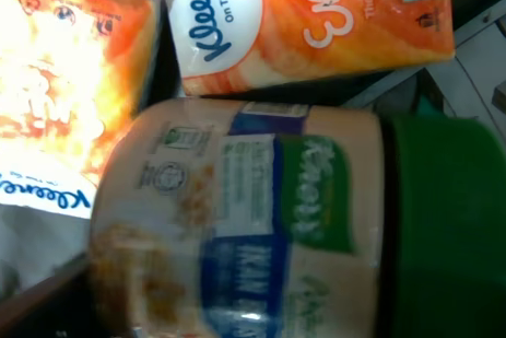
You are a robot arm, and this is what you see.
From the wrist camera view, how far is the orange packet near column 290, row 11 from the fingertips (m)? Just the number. 0.067
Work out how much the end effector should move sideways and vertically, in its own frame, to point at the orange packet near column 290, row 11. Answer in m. right 0.002 / up 0.062
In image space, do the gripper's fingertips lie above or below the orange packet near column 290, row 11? below
